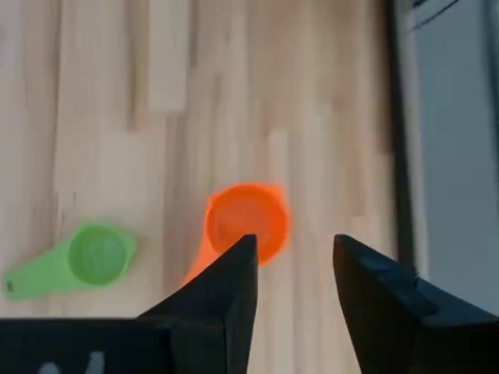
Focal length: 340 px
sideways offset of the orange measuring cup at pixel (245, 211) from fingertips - left 3 cm
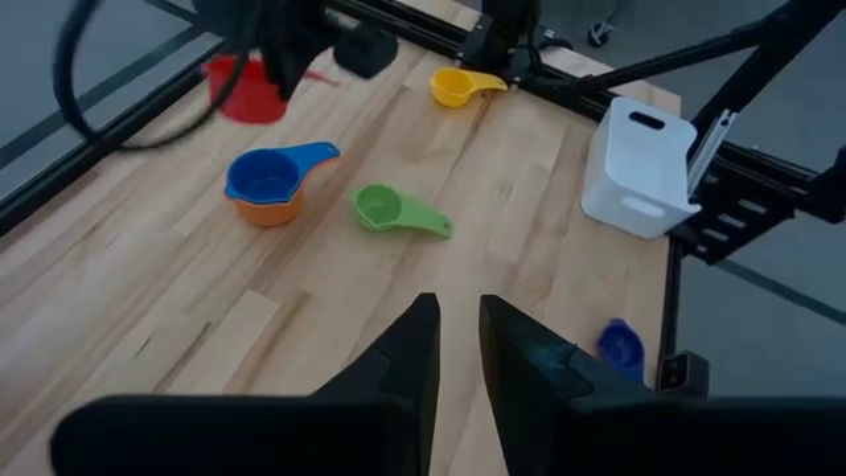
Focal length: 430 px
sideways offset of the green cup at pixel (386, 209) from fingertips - left 6 cm
